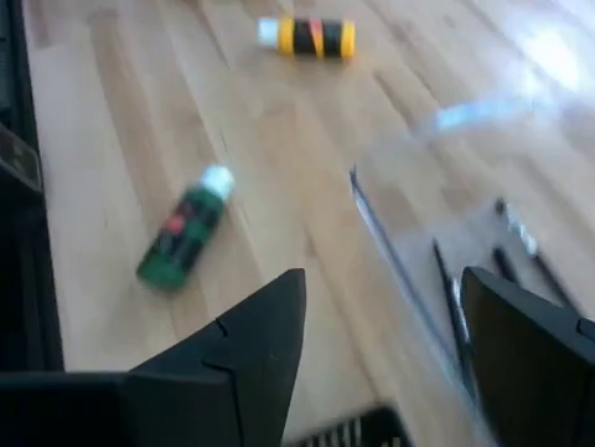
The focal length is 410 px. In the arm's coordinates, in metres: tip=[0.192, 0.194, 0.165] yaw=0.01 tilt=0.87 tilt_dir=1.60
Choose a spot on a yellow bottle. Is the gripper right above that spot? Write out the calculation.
Yellow bottle: pixel (300, 36)
Where the gripper would land: (378, 384)
Gap right in the picture ≈ -0.073 m
Gap up in the picture ≈ 0.327 m
Picture right, in the arm's axes = (cos(yaw), sin(yaw)) = (cos(0.01), sin(0.01)) = (1.000, 0.010)
Picture up, in the arm's axes = (-sin(yaw), cos(yaw)) = (-0.010, 1.000)
Move = gap right * picture right + gap up * picture up = -0.073 * (1.000, 0.010) + 0.327 * (-0.010, 1.000) = (-0.076, 0.326) m
New position = tip + move = (0.192, 0.194) + (-0.076, 0.326) = (0.116, 0.520) m
Length of the move = sqrt((-0.076)^2 + 0.326^2) = 0.335 m
Lined up (within 0.02 m)? 0.335 >= 0.02, so no
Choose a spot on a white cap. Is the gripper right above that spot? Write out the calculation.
White cap: pixel (217, 180)
Where the gripper would land: (378, 384)
Gap right in the picture ≈ -0.123 m
Gap up in the picture ≈ 0.144 m
Picture right, in the arm's axes = (cos(yaw), sin(yaw)) = (cos(0.01), sin(0.01)) = (1.000, 0.010)
Picture up, in the arm's axes = (-sin(yaw), cos(yaw)) = (-0.010, 1.000)
Move = gap right * picture right + gap up * picture up = -0.123 * (1.000, 0.010) + 0.144 * (-0.010, 1.000) = (-0.124, 0.143) m
New position = tip + move = (0.192, 0.194) + (-0.124, 0.143) = (0.068, 0.337) m
Length of the move = sqrt((-0.124)^2 + 0.143^2) = 0.189 m
Lined up (within 0.02 m)? 0.189 >= 0.02, so no
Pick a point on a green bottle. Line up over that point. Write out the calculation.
Green bottle: pixel (187, 229)
Where the gripper would land: (378, 384)
Gap right in the picture ≈ -0.135 m
Gap up in the picture ≈ 0.098 m
Picture right, in the arm's axes = (cos(yaw), sin(yaw)) = (cos(0.01), sin(0.01)) = (1.000, 0.010)
Picture up, in the arm's axes = (-sin(yaw), cos(yaw)) = (-0.010, 1.000)
Move = gap right * picture right + gap up * picture up = -0.135 * (1.000, 0.010) + 0.098 * (-0.010, 1.000) = (-0.136, 0.097) m
New position = tip + move = (0.192, 0.194) + (-0.136, 0.097) = (0.056, 0.291) m
Length of the move = sqrt((-0.136)^2 + 0.097^2) = 0.167 m
Lined up before moving (within 0.02 m)? 0.167 >= 0.02, so no
